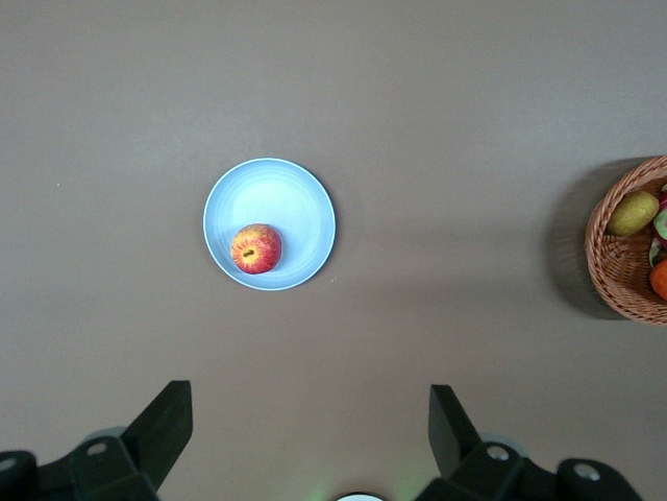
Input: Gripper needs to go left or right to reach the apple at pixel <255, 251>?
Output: The apple at pixel <255, 251>? left.
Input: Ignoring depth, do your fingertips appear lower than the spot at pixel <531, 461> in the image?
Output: No.
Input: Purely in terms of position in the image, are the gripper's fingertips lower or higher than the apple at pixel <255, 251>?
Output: The gripper's fingertips are lower in the image.
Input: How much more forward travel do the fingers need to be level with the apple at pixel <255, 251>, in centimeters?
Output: 41.3 centimeters more.
